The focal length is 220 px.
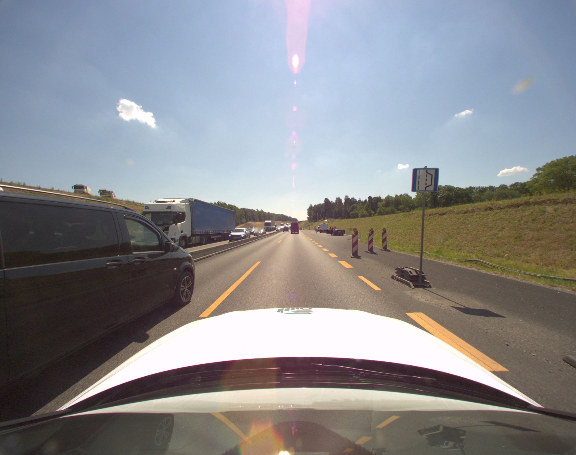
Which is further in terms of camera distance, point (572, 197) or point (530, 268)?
point (572, 197)

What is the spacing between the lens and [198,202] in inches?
750

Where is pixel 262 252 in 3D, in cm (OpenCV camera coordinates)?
(-183, 163, 1340)

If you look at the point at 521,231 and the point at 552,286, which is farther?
the point at 521,231

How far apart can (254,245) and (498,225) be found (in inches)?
664

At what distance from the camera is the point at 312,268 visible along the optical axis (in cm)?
802

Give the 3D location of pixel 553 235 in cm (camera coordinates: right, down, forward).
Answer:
(1134, 41, 937)

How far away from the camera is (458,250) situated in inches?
495

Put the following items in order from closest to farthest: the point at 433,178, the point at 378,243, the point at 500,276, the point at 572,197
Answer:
the point at 433,178 < the point at 500,276 < the point at 572,197 < the point at 378,243

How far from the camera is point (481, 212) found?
1512 centimetres

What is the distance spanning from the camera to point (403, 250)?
1508 cm

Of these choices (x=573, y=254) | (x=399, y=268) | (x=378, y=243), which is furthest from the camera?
(x=378, y=243)

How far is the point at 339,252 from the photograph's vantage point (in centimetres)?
1296

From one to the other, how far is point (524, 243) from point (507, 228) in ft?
7.38

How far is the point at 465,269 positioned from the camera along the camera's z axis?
756cm

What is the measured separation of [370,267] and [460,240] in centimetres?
953

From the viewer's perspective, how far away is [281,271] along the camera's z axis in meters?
7.61

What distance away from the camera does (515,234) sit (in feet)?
35.8

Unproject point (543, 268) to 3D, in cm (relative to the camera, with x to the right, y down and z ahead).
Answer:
(930, 155, 797)

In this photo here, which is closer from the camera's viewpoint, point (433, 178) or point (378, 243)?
point (433, 178)

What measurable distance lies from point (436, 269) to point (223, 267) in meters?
7.75

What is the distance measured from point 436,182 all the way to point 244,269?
655 centimetres

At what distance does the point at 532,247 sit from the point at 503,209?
220 inches
